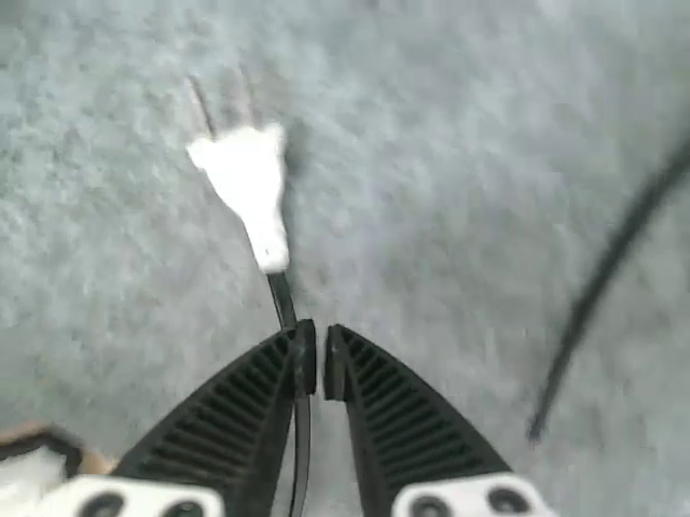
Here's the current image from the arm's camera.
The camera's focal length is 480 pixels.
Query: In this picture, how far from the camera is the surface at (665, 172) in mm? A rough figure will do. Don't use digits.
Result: one hundred thirty-eight millimetres
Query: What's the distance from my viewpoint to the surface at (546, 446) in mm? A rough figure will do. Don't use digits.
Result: one hundred eighty-one millimetres
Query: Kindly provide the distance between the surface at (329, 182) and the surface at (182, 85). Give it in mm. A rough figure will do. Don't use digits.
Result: forty-seven millimetres
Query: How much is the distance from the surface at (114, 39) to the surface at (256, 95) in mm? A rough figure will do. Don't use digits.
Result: thirty-eight millimetres
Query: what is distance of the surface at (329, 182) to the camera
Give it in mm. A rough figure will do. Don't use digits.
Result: one hundred forty-one millimetres
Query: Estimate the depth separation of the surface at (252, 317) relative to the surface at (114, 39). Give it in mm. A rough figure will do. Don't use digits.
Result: thirty-three millimetres
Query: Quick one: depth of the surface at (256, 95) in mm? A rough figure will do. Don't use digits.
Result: one hundred thirty-one millimetres
